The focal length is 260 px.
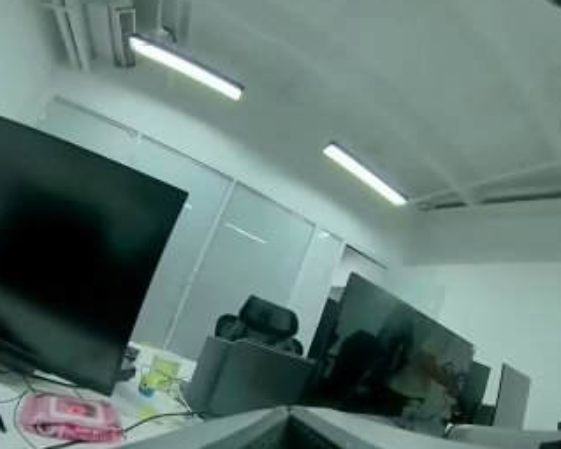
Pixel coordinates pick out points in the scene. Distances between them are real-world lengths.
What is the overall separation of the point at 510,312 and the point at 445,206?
200.3 cm

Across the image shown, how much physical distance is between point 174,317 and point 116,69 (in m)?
2.976

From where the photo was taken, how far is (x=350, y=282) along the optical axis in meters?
0.496

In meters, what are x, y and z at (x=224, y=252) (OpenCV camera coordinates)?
(-0.625, 0.302, 2.897)

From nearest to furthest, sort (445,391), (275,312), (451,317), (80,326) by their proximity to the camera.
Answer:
(80,326) < (445,391) < (275,312) < (451,317)

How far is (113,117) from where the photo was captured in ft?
8.752

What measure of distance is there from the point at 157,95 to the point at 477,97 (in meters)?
3.362

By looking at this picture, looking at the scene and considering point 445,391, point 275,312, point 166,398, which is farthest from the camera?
point 275,312

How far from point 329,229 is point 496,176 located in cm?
213.2

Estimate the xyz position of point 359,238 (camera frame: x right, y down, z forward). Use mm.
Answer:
(1119, 180, 3679)

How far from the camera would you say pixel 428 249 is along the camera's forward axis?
12.183 ft

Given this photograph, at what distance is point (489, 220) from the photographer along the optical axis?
3.086m

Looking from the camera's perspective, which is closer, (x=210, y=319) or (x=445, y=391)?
(x=445, y=391)

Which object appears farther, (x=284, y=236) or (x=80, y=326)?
(x=284, y=236)

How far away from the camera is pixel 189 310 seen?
8.583ft

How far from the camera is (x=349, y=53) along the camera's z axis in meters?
2.452

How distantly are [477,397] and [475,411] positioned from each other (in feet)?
0.612

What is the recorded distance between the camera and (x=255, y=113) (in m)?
3.347

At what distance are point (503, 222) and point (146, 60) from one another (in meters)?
4.833

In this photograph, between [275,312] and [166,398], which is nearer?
[166,398]

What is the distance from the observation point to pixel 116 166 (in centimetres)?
39.1

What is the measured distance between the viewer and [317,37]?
2419 mm

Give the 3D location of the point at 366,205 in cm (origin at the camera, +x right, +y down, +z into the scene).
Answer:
(125.2, -30.5, 382.1)
